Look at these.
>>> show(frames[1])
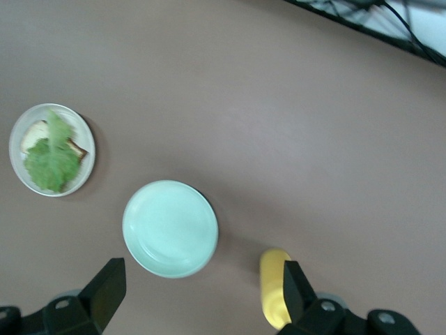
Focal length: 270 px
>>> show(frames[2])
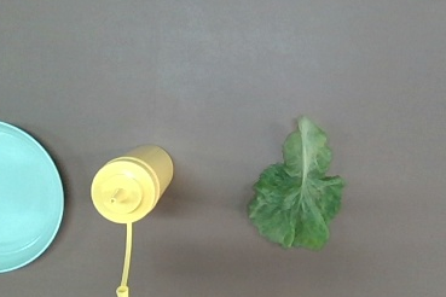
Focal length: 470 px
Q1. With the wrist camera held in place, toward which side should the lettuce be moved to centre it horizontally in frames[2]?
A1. Left.

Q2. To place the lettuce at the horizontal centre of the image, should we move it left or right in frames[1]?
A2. Right.

